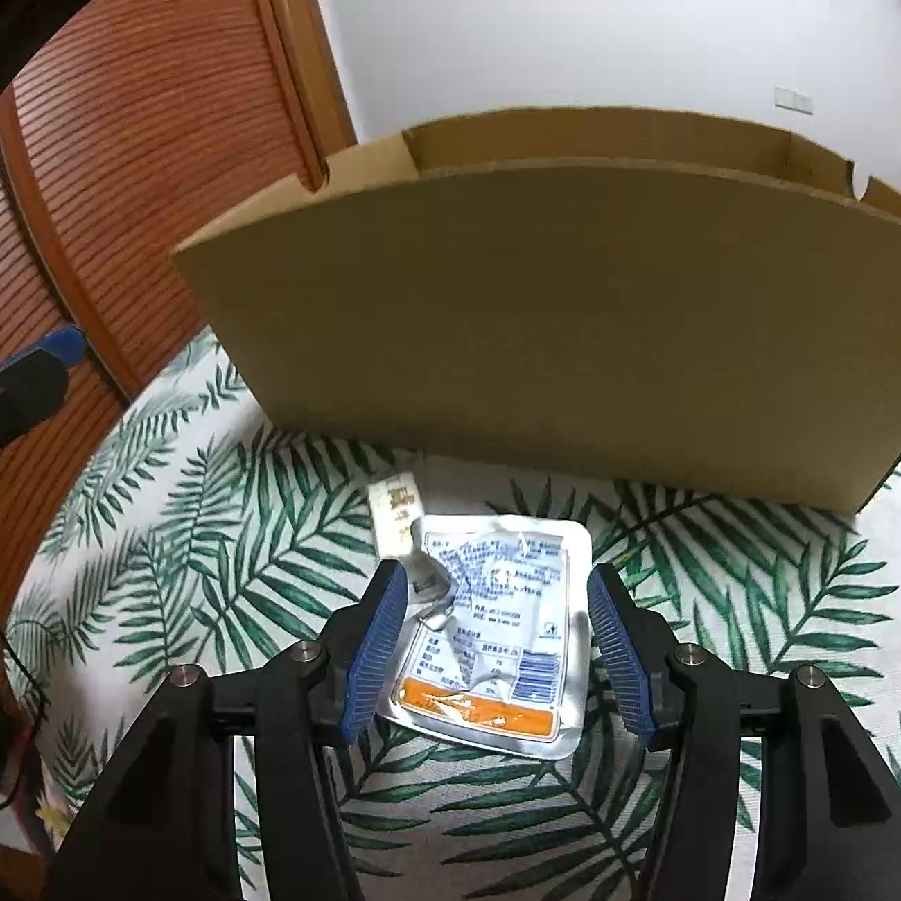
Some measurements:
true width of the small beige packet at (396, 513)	2.1 cm
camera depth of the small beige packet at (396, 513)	16.0 cm
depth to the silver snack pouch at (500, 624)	12.8 cm
